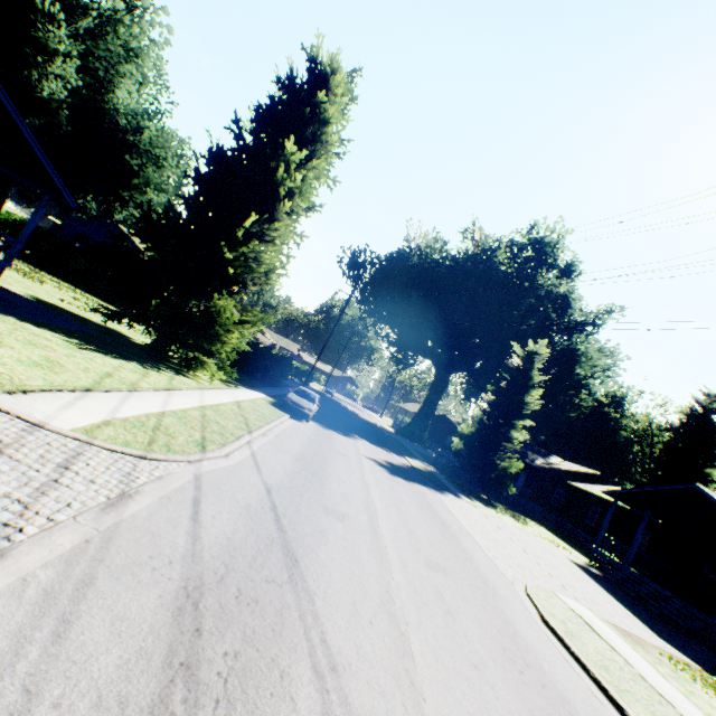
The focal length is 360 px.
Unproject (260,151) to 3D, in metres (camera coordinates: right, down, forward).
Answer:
(-4.54, -9.57, 16.59)

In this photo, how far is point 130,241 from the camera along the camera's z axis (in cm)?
3388

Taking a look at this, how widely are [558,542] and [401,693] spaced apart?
27.0 meters

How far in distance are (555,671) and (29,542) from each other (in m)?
8.46

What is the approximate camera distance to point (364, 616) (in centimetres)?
521

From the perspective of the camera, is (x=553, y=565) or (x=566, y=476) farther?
(x=566, y=476)

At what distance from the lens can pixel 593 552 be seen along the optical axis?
23.1 m

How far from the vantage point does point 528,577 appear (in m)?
11.7

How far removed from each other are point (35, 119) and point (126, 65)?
283 inches

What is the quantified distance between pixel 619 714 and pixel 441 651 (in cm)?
386

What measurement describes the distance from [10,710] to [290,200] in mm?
18451

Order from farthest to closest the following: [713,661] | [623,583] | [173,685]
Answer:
1. [623,583]
2. [713,661]
3. [173,685]

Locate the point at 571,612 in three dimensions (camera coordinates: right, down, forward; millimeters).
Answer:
(6037, 7209, 10141)

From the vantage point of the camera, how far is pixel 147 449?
6.79 m

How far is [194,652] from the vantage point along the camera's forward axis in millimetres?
3332

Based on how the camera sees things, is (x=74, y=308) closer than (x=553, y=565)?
No

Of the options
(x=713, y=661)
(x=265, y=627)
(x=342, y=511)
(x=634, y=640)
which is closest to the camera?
(x=265, y=627)

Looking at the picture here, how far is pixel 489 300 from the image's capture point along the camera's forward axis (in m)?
45.5

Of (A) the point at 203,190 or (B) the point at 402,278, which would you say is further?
(B) the point at 402,278

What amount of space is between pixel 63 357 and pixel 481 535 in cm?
1574

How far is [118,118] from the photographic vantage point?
23.6 m

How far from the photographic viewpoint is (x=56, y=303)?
58.2ft

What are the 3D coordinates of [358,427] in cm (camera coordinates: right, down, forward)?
(5, 657, 3362)
